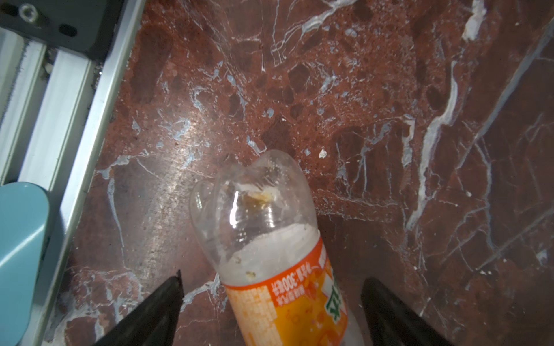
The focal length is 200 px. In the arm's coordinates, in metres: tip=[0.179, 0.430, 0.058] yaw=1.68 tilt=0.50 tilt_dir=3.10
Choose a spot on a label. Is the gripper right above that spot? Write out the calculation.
Label: pixel (291, 309)
Going straight down, the gripper lands at: (267, 285)
Gap right in the picture ≈ 0.009 m
Gap up in the picture ≈ -0.002 m
Picture right, in the arm's axes = (cos(yaw), sin(yaw)) = (cos(1.68), sin(1.68)) = (-0.109, 0.994)
Picture up, in the arm's axes = (-sin(yaw), cos(yaw)) = (-0.994, -0.109)
Move = gap right × picture right + gap up × picture up = 0.009 × (-0.109, 0.994) + (-0.002) × (-0.994, -0.109) = (0.001, 0.009) m
Goal = tip + move = (0.179, 0.430) + (0.001, 0.009) = (0.180, 0.439) m
Length of the move = √(0.001² + 0.009²) = 0.009 m
Lined up (within 0.02 m)? 0.009 < 0.02, so yes
